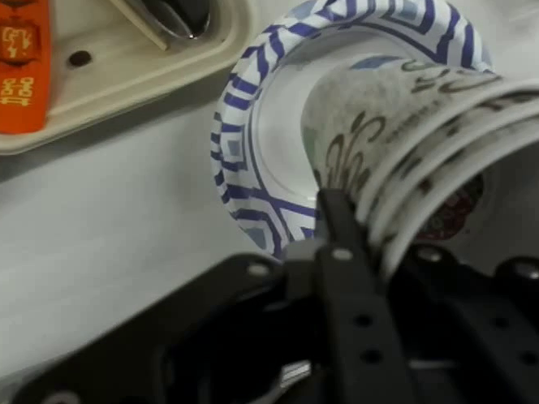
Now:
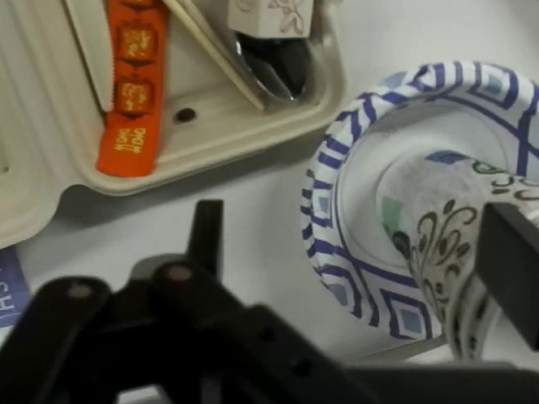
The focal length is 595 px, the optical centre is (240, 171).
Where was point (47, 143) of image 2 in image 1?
out of view
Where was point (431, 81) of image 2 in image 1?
[341, 9]
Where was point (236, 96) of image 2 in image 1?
[134, 34]
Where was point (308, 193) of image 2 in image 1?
[216, 137]
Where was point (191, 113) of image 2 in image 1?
[85, 56]
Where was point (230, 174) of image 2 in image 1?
[134, 120]
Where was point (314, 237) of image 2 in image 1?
[226, 183]
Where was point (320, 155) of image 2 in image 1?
[226, 96]
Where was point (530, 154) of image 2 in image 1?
hidden
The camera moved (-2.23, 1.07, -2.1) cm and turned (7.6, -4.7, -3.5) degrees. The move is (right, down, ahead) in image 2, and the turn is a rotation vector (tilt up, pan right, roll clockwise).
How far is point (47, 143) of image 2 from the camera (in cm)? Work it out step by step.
Same point in image 1: out of view, so can't triangulate
Depth ~ 28.6 cm
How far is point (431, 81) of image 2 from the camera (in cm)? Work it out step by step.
Same point in image 1: (341, 9)
Lens distortion: small
Corrected for the turn = (341, 9) rotated by (-7.6, 4.7, 3.5) degrees = (396, 97)
Disparity in x = 396 - 431 = -35 px
Pixels from centre = 396 - 240 = 156 px
Depth = (focal length * move right - pixels from centre * move ahead) / disparity = (595 * (-2.23) - 156 * (-2.1)) / (-35) = (-1326.85 - (-327.6)) / (-35) = -999.25 / (-35) = 28.6 cm
